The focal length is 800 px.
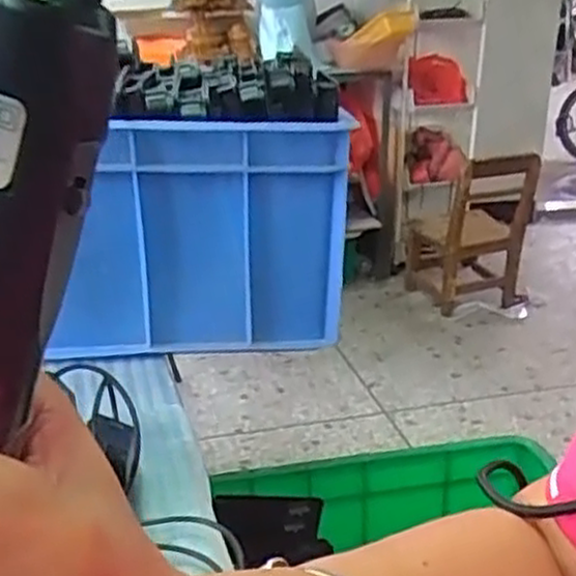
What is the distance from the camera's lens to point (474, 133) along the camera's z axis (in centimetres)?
279.7

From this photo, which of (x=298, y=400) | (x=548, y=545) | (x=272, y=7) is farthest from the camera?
(x=272, y=7)

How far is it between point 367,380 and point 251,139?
1.616m

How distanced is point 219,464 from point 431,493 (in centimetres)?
100.7

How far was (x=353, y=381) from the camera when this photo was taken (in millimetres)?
2192

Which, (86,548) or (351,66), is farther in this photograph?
(351,66)

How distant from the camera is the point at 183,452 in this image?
57.4cm

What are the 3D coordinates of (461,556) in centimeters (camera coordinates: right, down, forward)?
(6.5, 10.0, 28.7)

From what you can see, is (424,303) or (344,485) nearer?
(344,485)

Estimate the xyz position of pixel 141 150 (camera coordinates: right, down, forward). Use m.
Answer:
(-0.112, -0.103, 0.647)

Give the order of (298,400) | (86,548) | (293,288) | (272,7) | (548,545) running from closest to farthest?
(86,548)
(548,545)
(293,288)
(298,400)
(272,7)

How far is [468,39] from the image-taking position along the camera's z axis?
104.47 inches

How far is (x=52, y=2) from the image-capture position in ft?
0.503

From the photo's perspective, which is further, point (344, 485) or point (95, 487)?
point (344, 485)

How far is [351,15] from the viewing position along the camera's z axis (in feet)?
9.322

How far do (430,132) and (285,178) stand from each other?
7.348 ft

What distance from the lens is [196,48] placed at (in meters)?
2.622

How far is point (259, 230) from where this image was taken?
2.279ft

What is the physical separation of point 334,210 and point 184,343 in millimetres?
177

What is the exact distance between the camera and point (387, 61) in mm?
2639

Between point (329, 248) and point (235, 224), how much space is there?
0.272ft

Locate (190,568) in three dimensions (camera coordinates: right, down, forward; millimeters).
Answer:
(-55, 160, 445)

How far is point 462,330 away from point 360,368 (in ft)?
1.363
